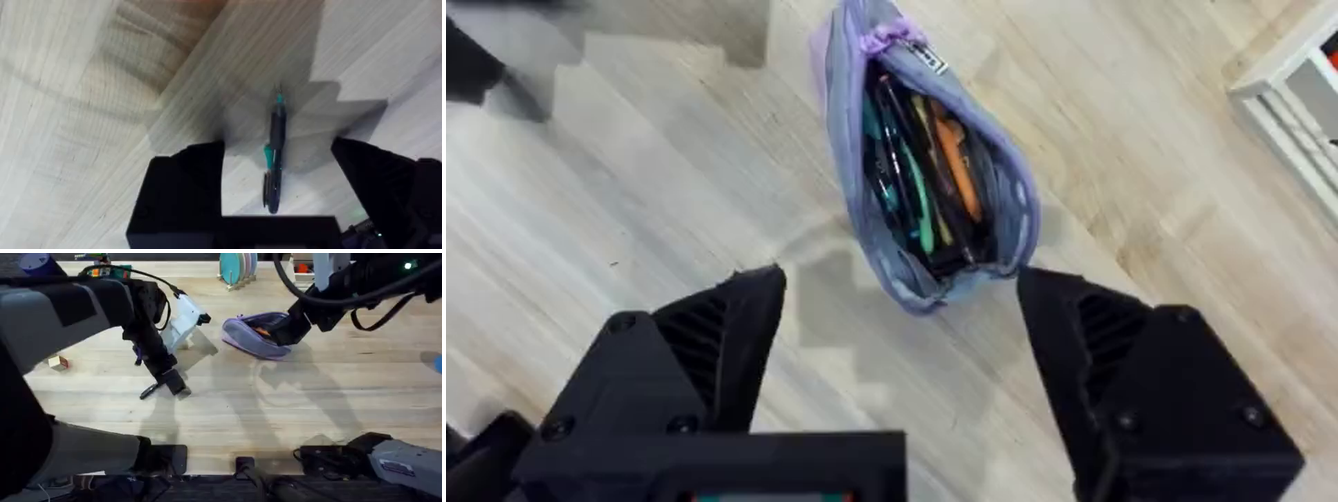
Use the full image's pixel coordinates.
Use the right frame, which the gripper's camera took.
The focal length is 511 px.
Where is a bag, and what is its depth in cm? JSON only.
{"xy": [926, 182], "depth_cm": 35.8}
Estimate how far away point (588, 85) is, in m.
0.370
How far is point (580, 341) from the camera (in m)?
0.385
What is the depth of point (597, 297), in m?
0.383
